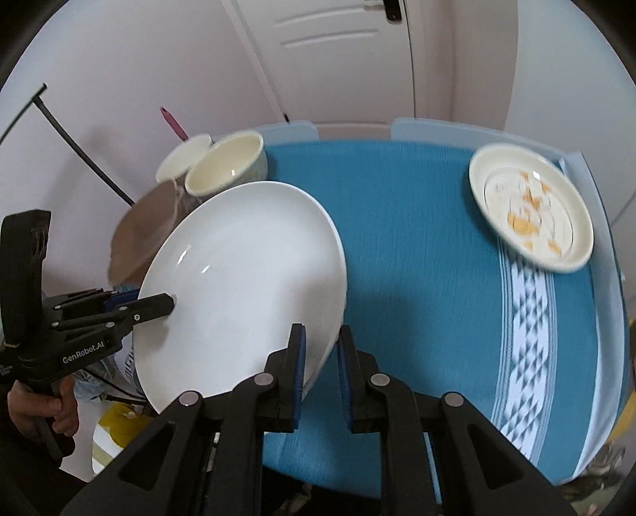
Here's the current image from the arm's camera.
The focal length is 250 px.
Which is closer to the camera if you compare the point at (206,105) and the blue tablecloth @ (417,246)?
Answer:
The blue tablecloth @ (417,246)
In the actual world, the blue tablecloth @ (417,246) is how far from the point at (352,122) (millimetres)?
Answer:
About 1220 mm
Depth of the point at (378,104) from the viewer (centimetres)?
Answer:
About 98.4 cm
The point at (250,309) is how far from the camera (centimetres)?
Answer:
About 16.5 cm
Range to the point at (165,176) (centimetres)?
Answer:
About 32.4 cm
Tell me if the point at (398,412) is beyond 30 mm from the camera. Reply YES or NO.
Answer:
YES
